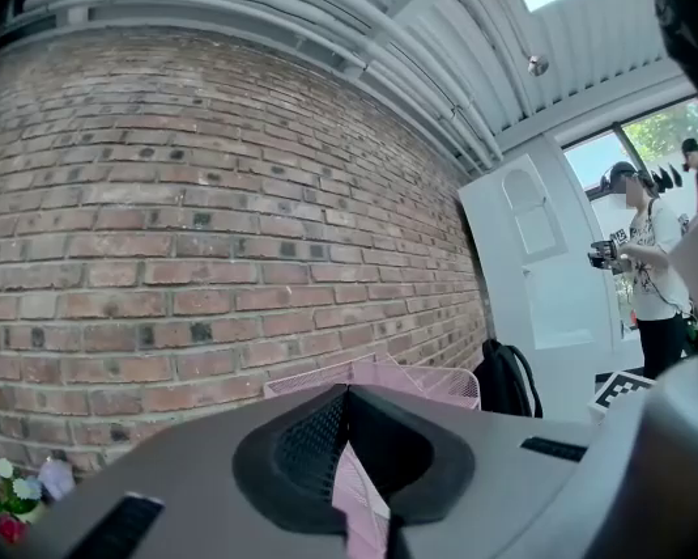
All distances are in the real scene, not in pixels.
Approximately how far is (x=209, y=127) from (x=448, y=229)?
3.968 ft

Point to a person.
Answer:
(648, 280)

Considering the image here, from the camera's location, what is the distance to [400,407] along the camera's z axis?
76 millimetres

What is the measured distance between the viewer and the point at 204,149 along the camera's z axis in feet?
1.27

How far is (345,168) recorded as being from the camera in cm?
67.6

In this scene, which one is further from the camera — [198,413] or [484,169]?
[484,169]

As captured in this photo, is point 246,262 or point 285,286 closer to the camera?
point 246,262

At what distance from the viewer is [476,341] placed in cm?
100.2

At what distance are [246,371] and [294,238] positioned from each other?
326 mm

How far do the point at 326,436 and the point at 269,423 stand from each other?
3.1 cm

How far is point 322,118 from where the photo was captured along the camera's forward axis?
2.235ft

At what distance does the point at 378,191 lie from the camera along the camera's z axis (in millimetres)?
757

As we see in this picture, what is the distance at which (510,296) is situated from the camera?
100.9 cm

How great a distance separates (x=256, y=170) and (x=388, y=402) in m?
0.58

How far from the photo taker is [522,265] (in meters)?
0.95

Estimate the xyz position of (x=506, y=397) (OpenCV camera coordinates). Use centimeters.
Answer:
(53.8, 39.9, 50.1)

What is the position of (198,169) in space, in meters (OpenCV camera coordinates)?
(-0.358, -0.264, 0.372)

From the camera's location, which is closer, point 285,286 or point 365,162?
point 285,286
